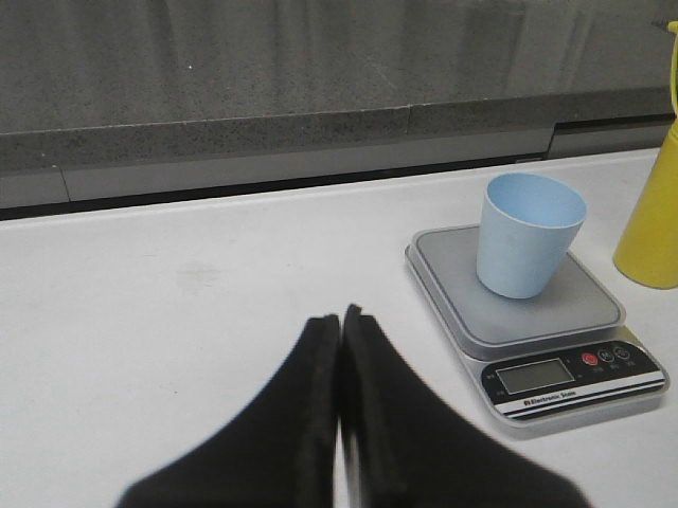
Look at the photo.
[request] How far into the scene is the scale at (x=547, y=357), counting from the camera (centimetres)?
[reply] Approximately 40 centimetres.
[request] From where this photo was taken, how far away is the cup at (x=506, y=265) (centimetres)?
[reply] Approximately 40 centimetres.
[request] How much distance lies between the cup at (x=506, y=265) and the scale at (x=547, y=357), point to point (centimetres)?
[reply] Approximately 8 centimetres.
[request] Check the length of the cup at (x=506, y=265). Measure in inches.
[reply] Approximately 4 inches.
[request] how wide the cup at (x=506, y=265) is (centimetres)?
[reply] Approximately 7 centimetres.
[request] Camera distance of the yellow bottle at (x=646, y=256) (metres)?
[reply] Approximately 0.49 metres.
